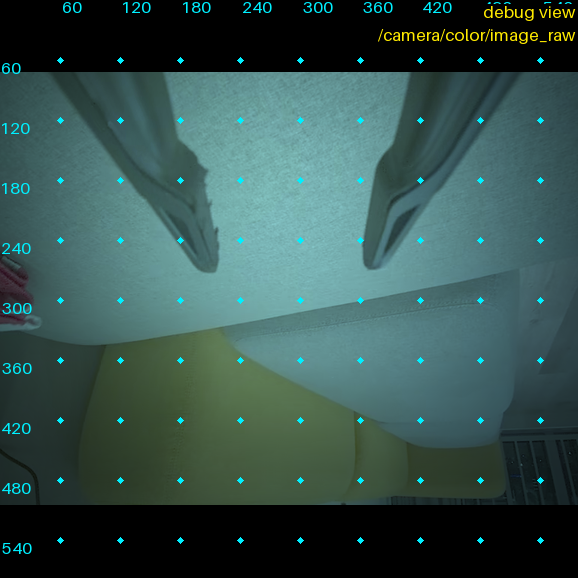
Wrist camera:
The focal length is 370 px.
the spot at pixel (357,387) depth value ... 94 cm.
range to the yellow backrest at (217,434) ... 79 cm.
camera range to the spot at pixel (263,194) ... 29 cm.
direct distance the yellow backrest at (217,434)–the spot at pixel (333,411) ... 76 cm.
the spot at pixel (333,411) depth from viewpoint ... 145 cm.
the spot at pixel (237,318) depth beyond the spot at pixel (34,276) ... 10 cm.
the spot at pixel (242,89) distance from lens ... 22 cm.
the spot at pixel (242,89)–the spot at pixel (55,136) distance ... 14 cm.
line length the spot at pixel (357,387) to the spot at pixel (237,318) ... 52 cm.
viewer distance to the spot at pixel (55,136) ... 26 cm.
